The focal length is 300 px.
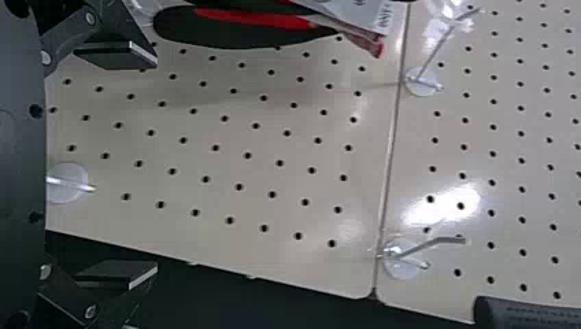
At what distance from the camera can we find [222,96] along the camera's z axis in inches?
10.93

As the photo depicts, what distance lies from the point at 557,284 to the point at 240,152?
29.8cm

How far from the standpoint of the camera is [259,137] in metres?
0.270

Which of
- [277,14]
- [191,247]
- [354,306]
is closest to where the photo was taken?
[277,14]

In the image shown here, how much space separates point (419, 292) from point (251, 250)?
0.145 metres

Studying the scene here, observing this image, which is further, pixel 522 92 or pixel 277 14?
pixel 522 92

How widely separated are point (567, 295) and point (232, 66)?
361 millimetres

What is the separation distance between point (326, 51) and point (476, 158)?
0.179 meters

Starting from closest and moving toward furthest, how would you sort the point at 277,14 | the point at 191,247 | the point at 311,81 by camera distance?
the point at 277,14
the point at 191,247
the point at 311,81

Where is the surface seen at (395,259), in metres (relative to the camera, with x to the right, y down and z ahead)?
(0.084, 0.081, 0.249)

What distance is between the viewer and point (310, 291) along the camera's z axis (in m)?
0.260

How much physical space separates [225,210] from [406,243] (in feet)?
0.513

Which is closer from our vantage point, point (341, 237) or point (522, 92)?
point (341, 237)

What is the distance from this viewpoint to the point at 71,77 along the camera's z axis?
0.268 metres

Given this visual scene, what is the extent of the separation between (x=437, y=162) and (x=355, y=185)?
0.275 ft

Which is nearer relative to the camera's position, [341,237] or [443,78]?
[341,237]

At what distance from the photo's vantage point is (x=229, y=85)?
28.1 cm

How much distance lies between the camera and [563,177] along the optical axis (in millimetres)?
285

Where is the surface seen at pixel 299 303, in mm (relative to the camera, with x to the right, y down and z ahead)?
(4, 124, 261)

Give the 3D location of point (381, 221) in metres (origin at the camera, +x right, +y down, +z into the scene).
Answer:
(0.076, 0.051, 0.260)

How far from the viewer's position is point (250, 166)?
262 mm

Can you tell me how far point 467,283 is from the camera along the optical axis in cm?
25.1

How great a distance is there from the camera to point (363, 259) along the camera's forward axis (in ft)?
0.821
